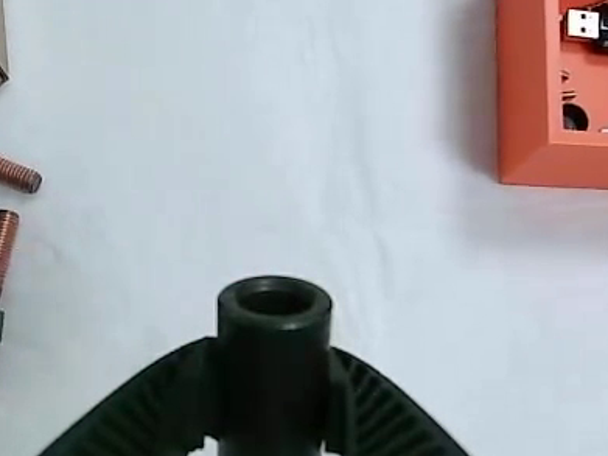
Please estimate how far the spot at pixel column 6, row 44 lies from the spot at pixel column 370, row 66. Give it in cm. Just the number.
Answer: 15.3
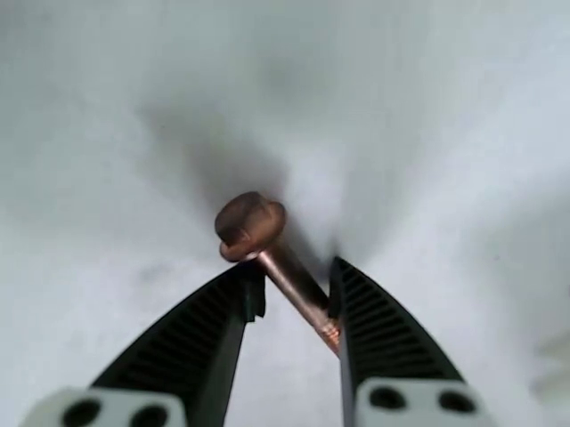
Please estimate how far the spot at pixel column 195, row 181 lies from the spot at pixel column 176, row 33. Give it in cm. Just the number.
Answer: 4.1
